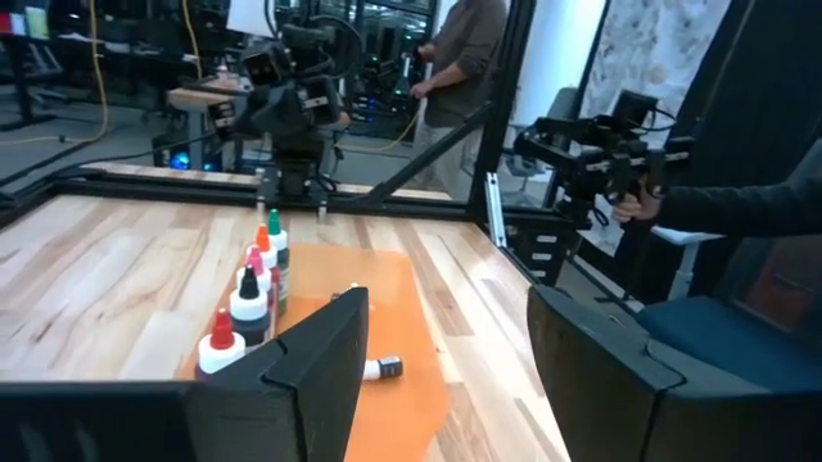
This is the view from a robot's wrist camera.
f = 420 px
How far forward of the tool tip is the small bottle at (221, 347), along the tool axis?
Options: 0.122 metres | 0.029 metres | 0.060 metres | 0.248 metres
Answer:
0.122 metres
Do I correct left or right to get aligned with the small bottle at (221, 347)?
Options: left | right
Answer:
left
